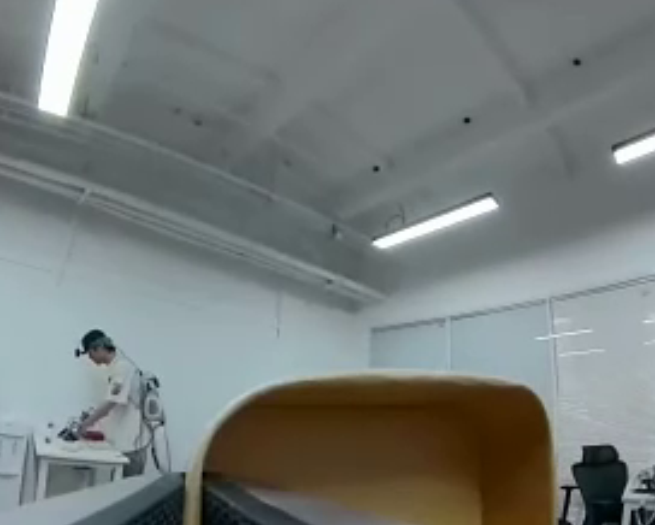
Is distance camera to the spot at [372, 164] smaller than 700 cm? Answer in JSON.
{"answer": true}
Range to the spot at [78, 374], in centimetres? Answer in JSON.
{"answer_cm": 270.7}
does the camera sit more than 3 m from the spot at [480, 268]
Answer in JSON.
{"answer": true}
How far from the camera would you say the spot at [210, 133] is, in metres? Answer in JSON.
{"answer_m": 4.090}
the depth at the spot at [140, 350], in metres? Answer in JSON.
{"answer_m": 3.292}
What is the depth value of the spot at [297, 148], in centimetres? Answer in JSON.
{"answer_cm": 449.6}
